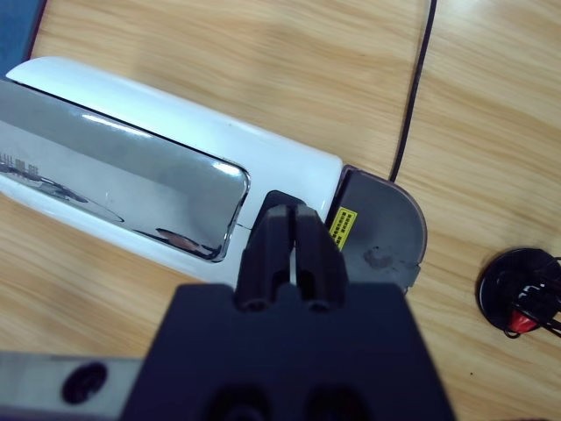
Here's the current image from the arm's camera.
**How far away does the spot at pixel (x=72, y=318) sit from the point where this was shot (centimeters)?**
39.3 centimeters, roughly.

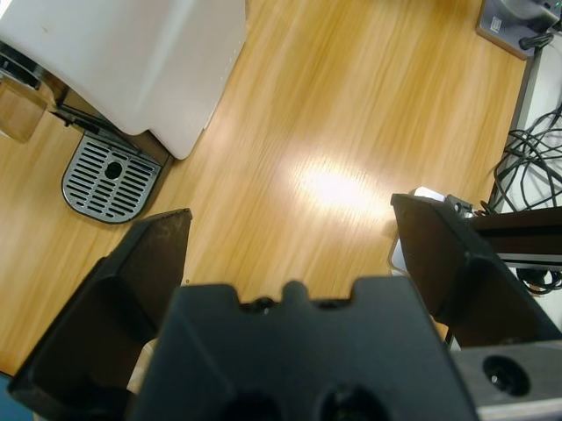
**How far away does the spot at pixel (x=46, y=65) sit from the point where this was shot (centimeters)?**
11.4 centimeters, roughly.

